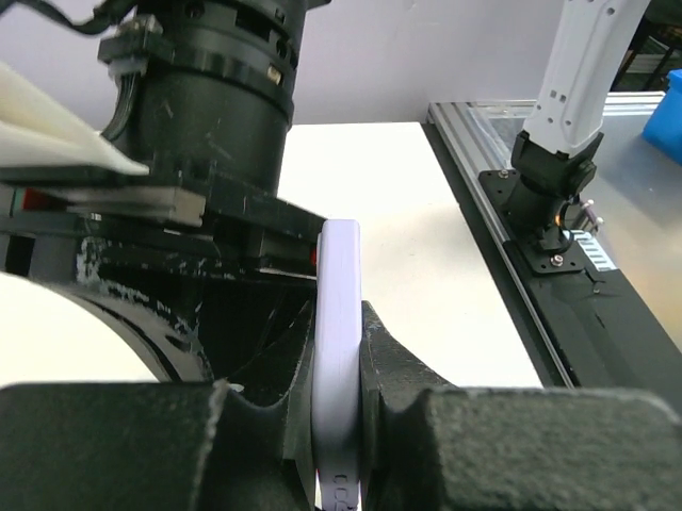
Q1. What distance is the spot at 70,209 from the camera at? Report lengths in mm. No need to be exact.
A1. 102 millimeters

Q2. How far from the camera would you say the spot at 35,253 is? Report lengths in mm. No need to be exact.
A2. 100 millimeters

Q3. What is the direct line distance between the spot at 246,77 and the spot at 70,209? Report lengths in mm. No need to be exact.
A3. 62 millimeters

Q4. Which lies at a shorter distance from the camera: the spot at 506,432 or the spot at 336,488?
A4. the spot at 506,432

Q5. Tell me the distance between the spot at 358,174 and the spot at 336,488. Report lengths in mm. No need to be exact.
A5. 546 millimeters

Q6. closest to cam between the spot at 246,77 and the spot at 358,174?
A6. the spot at 246,77

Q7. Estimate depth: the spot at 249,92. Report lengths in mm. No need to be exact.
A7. 128 millimeters

